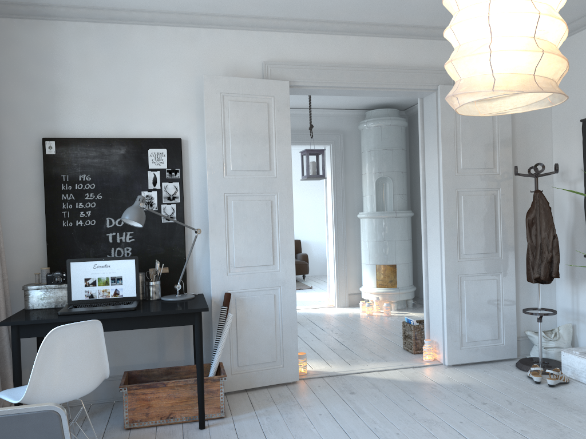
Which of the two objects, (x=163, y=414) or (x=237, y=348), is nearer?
(x=163, y=414)

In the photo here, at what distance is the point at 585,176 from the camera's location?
414cm

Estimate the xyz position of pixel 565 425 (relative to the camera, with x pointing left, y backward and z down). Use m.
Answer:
(-1.62, -3.02, 1.17)

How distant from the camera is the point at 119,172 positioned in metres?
3.66

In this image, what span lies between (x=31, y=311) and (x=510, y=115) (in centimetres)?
397

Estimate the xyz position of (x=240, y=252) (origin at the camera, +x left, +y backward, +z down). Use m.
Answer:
(0.39, -3.77, 0.18)

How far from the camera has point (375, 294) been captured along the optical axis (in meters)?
6.85

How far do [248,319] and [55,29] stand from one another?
250 cm

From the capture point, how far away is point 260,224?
3828 millimetres

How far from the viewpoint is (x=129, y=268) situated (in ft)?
11.0

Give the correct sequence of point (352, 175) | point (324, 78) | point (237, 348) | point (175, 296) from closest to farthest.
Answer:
point (175, 296), point (237, 348), point (324, 78), point (352, 175)

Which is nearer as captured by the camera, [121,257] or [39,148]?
[121,257]

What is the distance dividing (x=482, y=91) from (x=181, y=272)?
2825mm

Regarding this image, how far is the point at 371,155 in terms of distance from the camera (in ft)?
22.6

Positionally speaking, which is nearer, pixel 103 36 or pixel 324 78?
pixel 103 36

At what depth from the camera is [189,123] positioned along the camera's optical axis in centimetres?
382

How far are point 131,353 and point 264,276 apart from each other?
1.13 metres

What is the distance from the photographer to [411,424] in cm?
310

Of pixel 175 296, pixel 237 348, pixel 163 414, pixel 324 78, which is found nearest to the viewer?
pixel 163 414

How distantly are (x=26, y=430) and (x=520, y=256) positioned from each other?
162 inches

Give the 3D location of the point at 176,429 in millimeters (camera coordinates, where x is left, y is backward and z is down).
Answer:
(723, -3151, 1248)

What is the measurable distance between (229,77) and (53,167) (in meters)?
1.40

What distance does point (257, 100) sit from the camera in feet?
12.5
